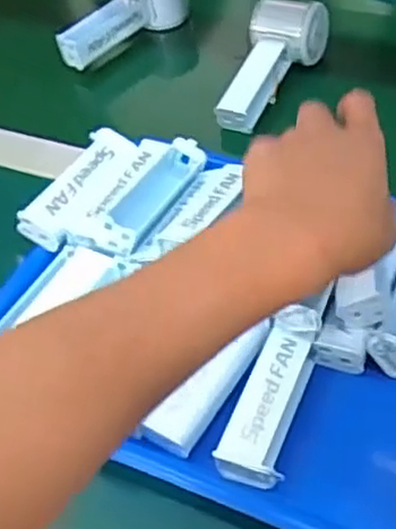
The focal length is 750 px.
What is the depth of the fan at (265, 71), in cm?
68.2
